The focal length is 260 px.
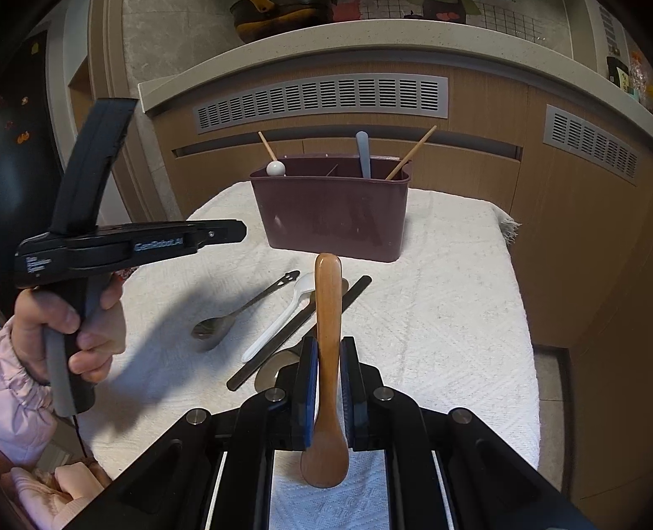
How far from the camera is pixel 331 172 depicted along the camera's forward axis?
1.047 ft

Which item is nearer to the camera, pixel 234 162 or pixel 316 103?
pixel 316 103

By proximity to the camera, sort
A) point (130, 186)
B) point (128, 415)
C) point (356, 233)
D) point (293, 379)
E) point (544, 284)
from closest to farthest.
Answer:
point (293, 379), point (128, 415), point (356, 233), point (544, 284), point (130, 186)

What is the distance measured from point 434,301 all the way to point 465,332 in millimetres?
47

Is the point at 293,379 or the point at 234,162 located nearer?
the point at 293,379

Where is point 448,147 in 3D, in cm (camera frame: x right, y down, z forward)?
(22.3, -21.9, 40.3)

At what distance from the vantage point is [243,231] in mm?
214

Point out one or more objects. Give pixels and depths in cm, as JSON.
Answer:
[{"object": "dark flat-handled utensil", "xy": [280, 338], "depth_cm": 23.1}, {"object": "face-shaped cutout handle", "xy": [246, 307], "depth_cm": 26.7}, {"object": "wooden spoon", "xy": [327, 328], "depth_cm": 11.6}, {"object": "table", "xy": [455, 328], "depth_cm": 21.9}]

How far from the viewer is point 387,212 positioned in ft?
0.862

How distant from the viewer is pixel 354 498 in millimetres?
118

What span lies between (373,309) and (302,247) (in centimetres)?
13.1

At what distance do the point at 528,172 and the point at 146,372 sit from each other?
0.659 meters

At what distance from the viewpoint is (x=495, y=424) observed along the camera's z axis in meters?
0.140

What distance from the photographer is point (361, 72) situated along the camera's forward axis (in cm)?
37.0

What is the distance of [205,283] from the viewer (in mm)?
307

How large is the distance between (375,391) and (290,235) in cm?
26.8

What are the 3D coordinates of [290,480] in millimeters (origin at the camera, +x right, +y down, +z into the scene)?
(-25, 149, 131)

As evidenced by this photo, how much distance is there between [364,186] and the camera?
251 millimetres
